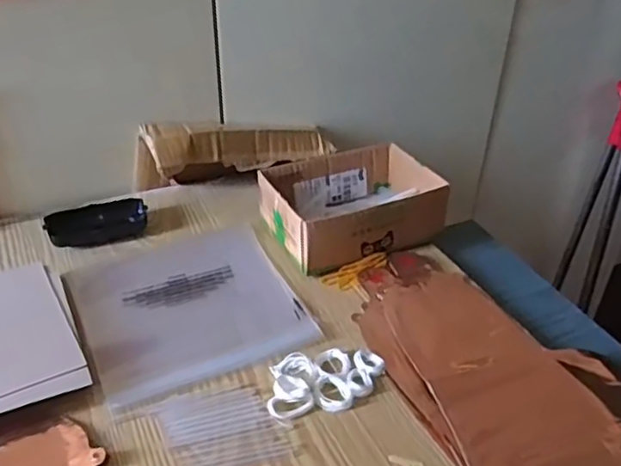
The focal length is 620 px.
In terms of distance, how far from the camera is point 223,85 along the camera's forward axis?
0.802m

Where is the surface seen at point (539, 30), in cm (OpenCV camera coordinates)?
(43.7, -38.6, 117.7)

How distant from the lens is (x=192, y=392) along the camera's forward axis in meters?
0.534

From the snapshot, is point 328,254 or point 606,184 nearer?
point 328,254

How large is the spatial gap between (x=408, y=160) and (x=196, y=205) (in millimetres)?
268

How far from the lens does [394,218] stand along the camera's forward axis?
2.215ft

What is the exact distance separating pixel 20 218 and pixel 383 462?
0.527 meters

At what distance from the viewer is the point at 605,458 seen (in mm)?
488

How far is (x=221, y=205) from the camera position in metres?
0.770

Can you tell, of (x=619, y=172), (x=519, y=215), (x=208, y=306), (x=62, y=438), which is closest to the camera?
(x=62, y=438)

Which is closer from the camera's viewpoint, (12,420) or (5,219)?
(12,420)

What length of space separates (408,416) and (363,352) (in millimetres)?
74

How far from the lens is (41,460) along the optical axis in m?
0.472

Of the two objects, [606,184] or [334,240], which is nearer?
[334,240]

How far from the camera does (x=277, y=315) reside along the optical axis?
2.013 feet

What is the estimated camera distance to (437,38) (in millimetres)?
951

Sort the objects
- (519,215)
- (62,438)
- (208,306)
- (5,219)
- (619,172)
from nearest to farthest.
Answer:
(62,438)
(208,306)
(5,219)
(619,172)
(519,215)

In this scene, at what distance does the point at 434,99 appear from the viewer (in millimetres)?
1002

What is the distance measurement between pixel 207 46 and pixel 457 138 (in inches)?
18.29

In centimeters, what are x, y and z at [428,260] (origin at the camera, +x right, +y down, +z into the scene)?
(13.1, 3.0, 68.3)

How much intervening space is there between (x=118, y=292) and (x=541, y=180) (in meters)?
0.978

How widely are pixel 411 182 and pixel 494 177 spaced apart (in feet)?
2.444

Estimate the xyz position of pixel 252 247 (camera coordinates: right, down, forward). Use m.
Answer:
(-0.066, 0.016, 0.703)
